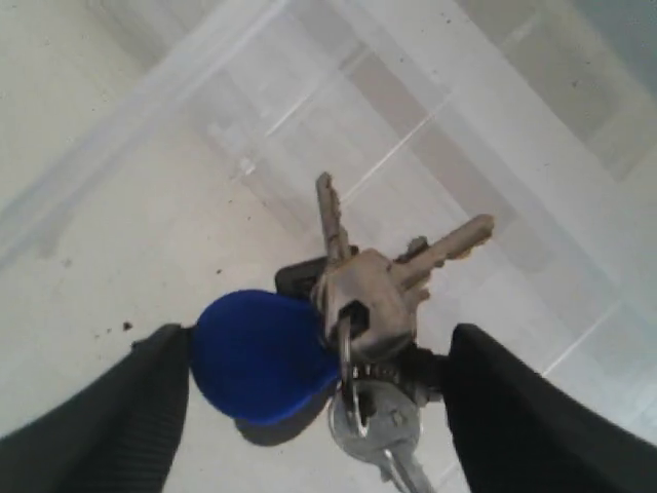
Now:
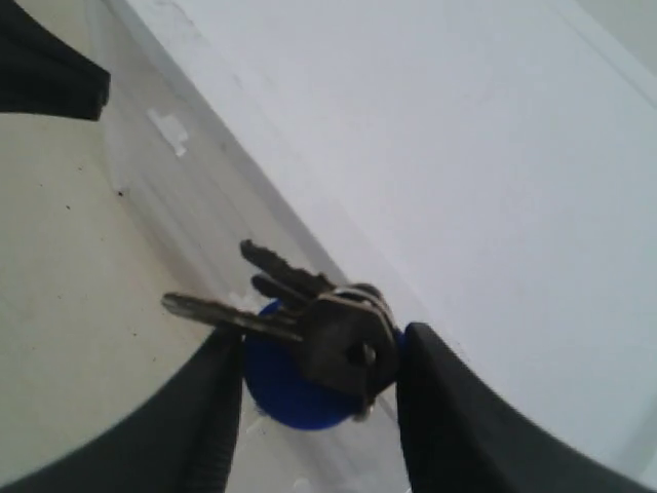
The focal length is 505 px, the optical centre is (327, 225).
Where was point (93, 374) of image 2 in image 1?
[43, 205]
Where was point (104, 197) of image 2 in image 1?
out of view
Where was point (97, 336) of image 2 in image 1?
[37, 151]
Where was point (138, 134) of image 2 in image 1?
out of view
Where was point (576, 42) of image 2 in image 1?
out of view
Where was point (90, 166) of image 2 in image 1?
out of view
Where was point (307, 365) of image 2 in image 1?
on the gripper
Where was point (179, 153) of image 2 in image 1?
out of view
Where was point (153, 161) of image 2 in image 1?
out of view
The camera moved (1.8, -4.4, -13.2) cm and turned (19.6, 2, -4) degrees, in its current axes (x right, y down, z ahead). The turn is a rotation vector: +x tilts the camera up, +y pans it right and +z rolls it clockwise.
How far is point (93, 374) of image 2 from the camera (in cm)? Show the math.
In image 1: (43, 205)
Lens distortion: small
With the camera's turn undone = (43, 205) rotated by (-19.6, -2, 4) degrees = (3, 362)
Shift in x = 3 - 93 = -90 px
Pixels from centre = 3 - 327 = -324 px
Depth = (focal length · move right - pixels from centre · move ahead) / shift = (505 · 1.8 - (-324) · (-13.2)) / (-90) = (909 - 4276.8) / (-90) = -3367.8 / (-90) = 37.4 cm
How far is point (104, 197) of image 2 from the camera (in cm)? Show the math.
In image 1: out of view, so can't triangulate
Depth by eye ≈ 43.2 cm
